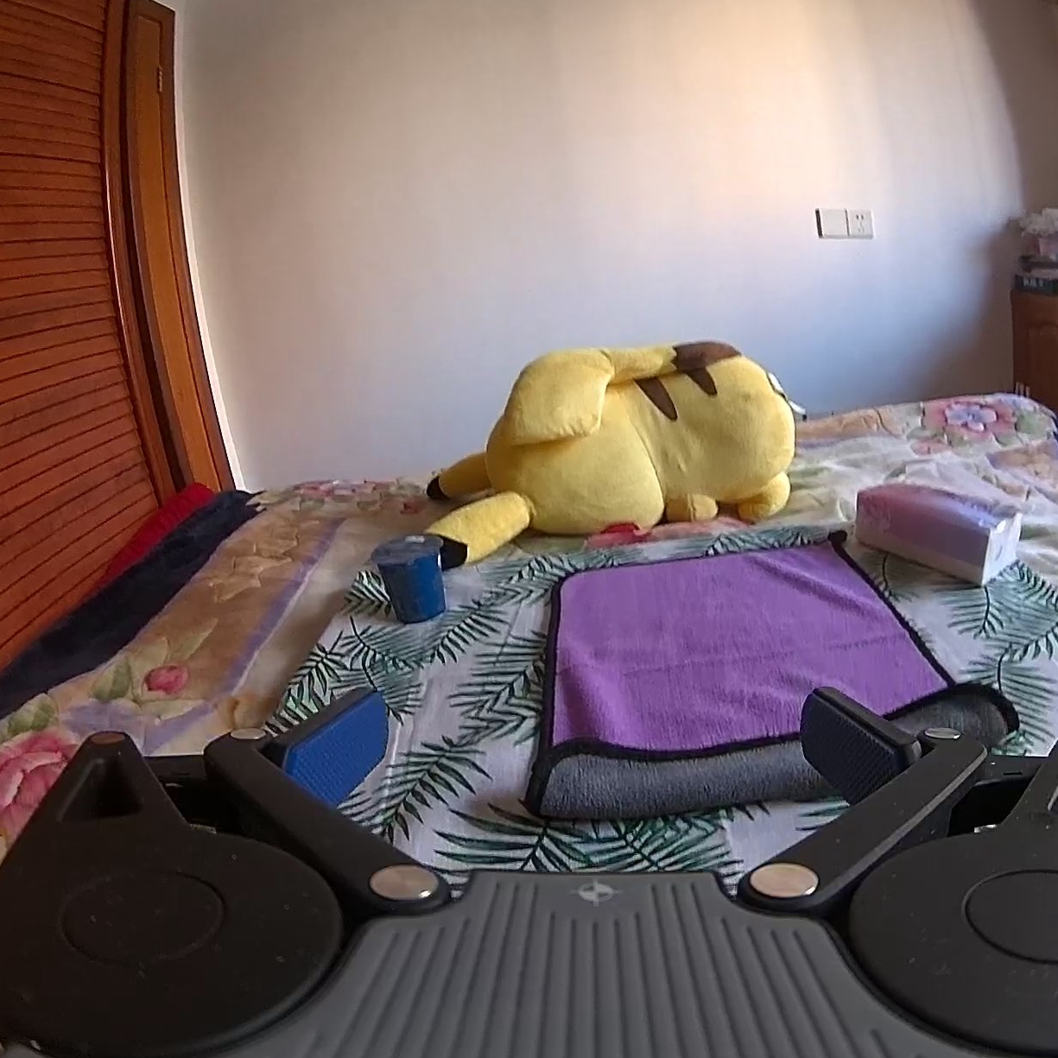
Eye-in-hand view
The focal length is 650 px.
Input: Which side of the yellow plush toy is the tissue pack not on, right or left? Answer in JSON.
Output: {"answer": "left"}
Input: Tracing a straight line with your finger from the tissue pack toward the yellow plush toy, do you move left or right? Answer in JSON.
Output: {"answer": "left"}
